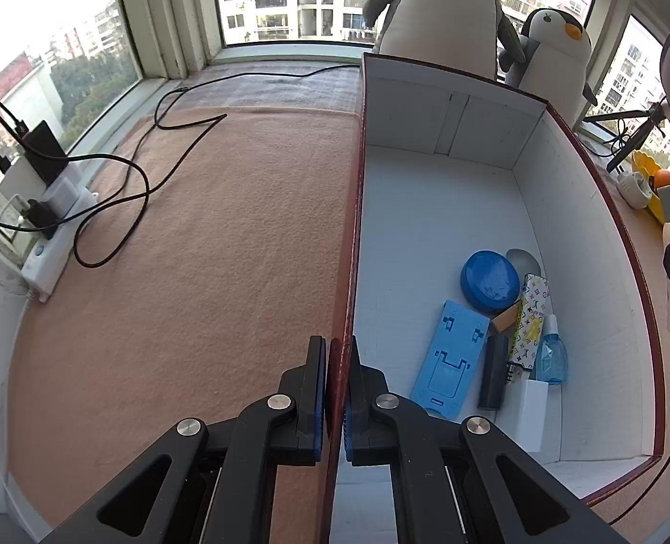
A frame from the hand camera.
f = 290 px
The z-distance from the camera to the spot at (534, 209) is 240mm.
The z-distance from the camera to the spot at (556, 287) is 201mm.
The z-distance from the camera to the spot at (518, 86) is 300mm.
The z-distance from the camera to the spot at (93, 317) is 186mm.
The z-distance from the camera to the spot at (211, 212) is 239mm.
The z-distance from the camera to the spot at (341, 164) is 270mm.
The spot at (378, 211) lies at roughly 240mm from the camera.
